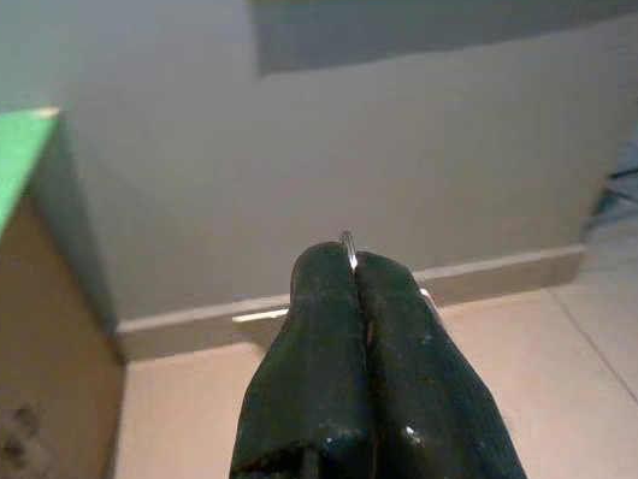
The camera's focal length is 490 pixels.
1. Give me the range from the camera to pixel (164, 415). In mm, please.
Roughly 810 mm from the viewpoint.
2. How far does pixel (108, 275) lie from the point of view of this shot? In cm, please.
Looks like 78.6 cm.
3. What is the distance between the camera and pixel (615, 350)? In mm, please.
Maybe 884 mm.
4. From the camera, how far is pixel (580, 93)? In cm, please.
Looks like 77.2 cm.
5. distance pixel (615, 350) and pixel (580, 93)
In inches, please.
Looks like 18.2 in.
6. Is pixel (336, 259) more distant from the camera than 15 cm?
no
